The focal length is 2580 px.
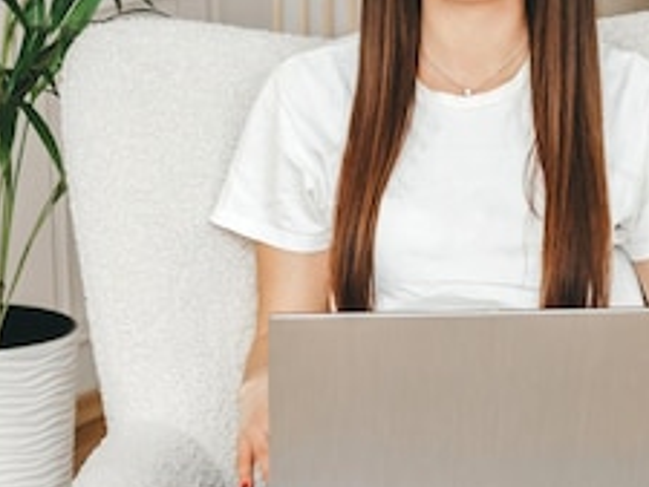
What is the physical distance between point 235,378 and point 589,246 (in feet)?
1.16

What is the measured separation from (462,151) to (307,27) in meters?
2.42

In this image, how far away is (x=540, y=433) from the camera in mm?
1835

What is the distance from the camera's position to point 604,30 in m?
2.44

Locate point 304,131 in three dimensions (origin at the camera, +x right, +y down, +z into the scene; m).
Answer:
(-0.02, -0.10, 2.27)

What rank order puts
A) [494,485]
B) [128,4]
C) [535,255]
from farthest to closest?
1. [128,4]
2. [535,255]
3. [494,485]

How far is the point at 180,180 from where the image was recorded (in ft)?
7.61

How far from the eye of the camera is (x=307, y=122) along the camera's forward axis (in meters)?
2.27

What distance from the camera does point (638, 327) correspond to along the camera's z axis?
1806 mm

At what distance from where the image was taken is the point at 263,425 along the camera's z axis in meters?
2.18

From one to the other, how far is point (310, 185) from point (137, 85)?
0.19 metres

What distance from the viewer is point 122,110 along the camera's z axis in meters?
2.32

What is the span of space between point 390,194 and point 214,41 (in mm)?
247

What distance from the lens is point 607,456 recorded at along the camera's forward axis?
1.86 m

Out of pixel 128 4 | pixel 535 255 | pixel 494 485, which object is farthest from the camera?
pixel 128 4

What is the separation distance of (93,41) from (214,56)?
0.11 m

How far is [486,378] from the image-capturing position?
1.81 metres

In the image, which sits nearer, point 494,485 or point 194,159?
point 494,485

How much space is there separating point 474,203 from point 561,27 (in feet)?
0.56

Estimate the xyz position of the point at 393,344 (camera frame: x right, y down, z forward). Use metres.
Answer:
(0.05, 0.07, 1.80)

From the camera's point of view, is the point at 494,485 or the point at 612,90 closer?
the point at 494,485

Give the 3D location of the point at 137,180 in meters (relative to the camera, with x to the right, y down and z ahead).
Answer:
(-0.17, -0.06, 2.31)
